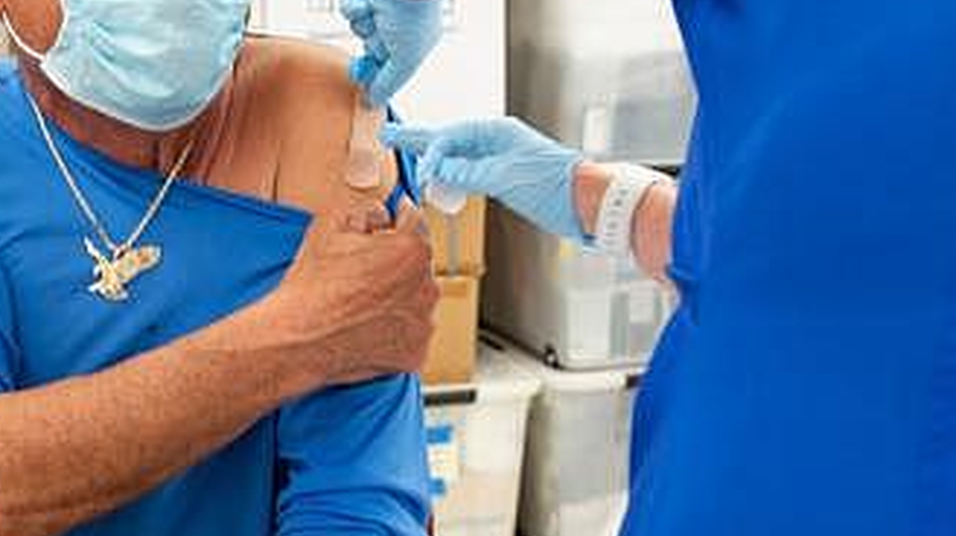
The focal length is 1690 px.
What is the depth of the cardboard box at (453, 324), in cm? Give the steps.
Opposite edges: (466, 274), (445, 385)
Actual span: about 20.9 cm
Apparent span = sqrt((466 - 445)^2 + (385 - 274)^2) = 113 px
Depth = focal length * actual span / apparent span = 1690 * 20.9 / 113 = 312.6 cm
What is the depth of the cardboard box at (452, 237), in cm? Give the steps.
Opposite edges: (473, 198), (473, 276)
Actual span: about 14.4 cm
Apparent span = 276 - 198 = 78 px
Depth = focal length * actual span / apparent span = 1690 * 14.4 / 78 = 312.0 cm
